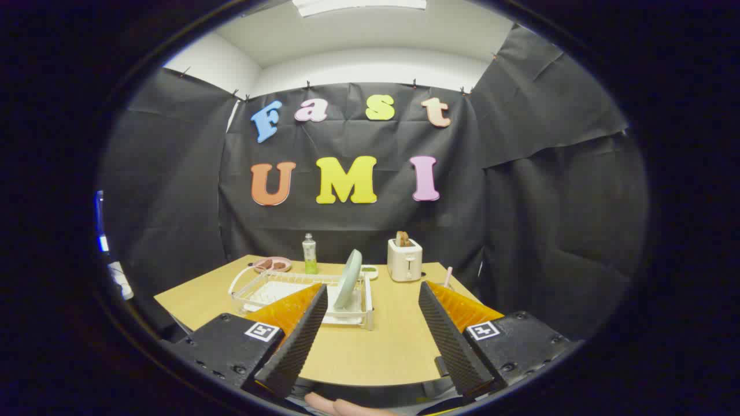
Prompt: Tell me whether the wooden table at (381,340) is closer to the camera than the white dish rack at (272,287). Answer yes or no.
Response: yes

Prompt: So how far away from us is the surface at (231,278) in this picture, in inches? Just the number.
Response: 23.2

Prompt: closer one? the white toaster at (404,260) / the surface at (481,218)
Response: white toaster at (404,260)

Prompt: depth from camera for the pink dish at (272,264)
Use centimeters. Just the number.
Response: 82.8

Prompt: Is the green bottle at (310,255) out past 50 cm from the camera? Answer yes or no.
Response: yes

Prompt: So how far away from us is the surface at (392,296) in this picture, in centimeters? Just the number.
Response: 59.0

